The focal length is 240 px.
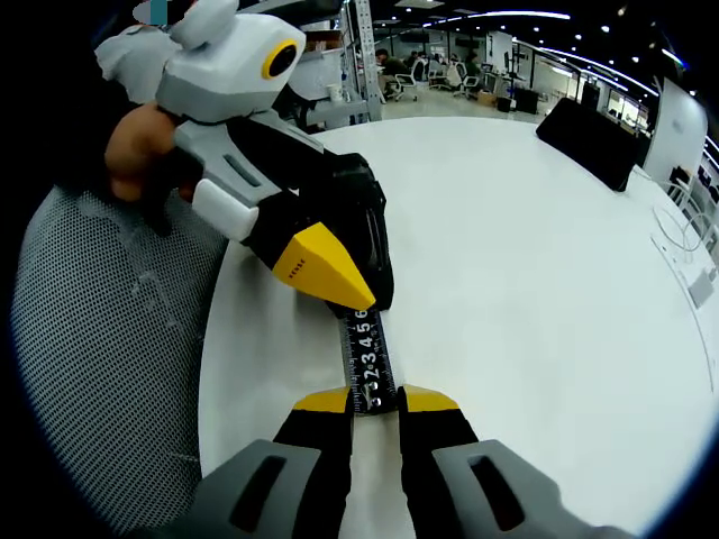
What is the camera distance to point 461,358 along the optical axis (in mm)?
129

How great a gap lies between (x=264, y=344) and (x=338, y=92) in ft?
3.456

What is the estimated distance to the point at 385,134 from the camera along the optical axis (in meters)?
0.363

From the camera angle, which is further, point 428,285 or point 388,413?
point 428,285

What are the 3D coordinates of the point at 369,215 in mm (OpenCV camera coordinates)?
(0, -30, 115)

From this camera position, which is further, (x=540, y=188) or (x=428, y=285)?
(x=540, y=188)

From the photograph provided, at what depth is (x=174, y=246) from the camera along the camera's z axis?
0.588 feet

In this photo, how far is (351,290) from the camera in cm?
10.9

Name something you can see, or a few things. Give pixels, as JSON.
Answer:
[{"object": "grey mesh chair", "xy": [100, 370]}]

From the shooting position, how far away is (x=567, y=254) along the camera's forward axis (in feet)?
0.539

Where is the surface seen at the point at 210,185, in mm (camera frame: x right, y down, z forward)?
(-67, -38, 80)

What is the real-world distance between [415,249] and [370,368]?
10.3 centimetres

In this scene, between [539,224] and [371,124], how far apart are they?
37.9cm

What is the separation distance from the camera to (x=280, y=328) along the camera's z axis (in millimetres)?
157

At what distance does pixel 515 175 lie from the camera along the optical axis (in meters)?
0.249

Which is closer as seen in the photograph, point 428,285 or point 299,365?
point 299,365

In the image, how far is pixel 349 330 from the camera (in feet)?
0.445

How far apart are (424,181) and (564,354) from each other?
221 millimetres
